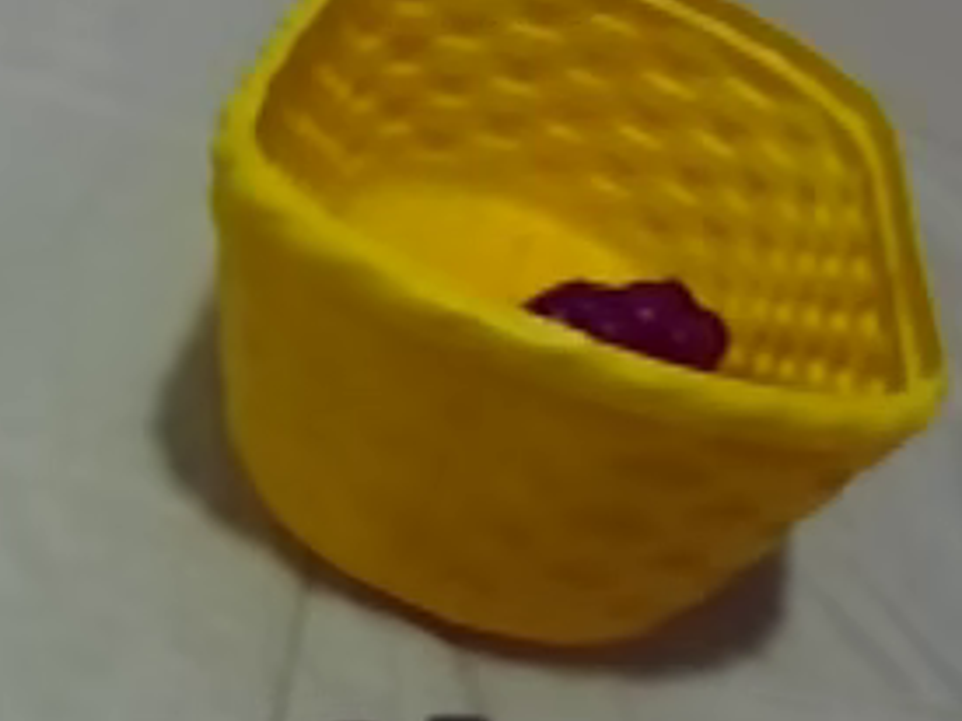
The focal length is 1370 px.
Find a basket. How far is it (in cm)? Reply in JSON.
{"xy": [470, 495], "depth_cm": 30.2}
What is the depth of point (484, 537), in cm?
31.4
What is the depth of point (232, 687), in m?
0.314
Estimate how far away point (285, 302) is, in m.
0.284
